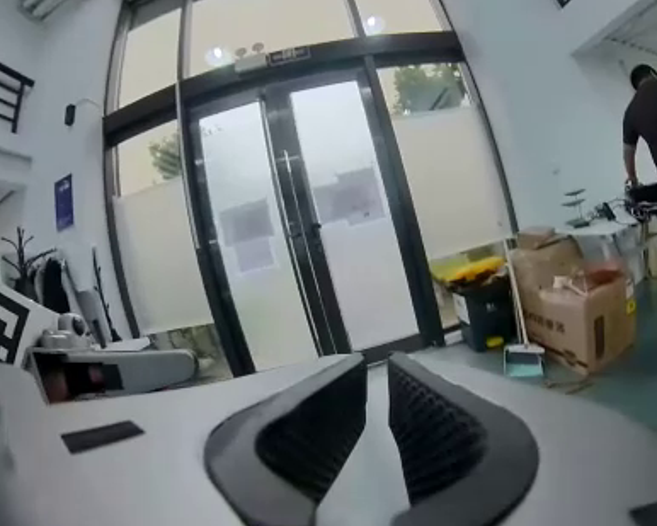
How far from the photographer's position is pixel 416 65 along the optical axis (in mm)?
1822

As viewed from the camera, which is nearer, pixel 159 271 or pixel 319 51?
pixel 319 51

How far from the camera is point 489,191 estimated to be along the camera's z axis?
189.4 centimetres

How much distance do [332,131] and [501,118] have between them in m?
1.431

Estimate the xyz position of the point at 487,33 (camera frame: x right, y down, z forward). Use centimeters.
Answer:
(131.7, -199.9, 141.8)

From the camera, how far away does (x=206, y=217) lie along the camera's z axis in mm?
2020

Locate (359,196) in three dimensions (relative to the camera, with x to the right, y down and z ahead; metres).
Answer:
(0.239, -0.518, 1.948)

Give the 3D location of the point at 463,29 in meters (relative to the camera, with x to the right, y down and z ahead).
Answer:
(1.158, -2.126, 1.549)

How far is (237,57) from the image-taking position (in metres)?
1.775

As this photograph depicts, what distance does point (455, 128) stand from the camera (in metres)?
1.851

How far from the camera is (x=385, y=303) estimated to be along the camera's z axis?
79.84 inches

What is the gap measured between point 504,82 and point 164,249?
3.234 meters

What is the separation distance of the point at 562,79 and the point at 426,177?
1745 mm

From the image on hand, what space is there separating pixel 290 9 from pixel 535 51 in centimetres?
242.9

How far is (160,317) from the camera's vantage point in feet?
7.226

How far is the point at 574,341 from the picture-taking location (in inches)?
40.13

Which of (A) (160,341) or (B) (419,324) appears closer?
(B) (419,324)

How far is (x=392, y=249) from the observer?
198.1cm

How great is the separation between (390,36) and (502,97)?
45.05 inches

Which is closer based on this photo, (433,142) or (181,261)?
(433,142)

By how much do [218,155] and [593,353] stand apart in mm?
2897
